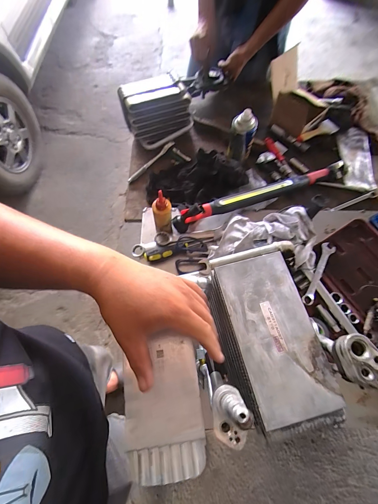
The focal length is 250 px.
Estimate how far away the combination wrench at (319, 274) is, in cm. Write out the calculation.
Opposite edges: (329, 243), (306, 305)
Real span parallel to the image plane ≈ 15.3 cm
Span in the image = √((329 − 306)² + (305 − 243)²) = 66 px
Depth = focal length × real span / span in the image = 250 × 15.3 / 66 = 58.0 cm
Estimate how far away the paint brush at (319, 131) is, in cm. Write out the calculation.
Opposite edges: (297, 139), (337, 126)
Real span parallel to the image plane ≈ 13.6 cm
Span in the image = √((337 − 297)² + (139 − 126)²) = 42 px
Depth = focal length × real span / span in the image = 250 × 13.6 / 42 = 81.0 cm
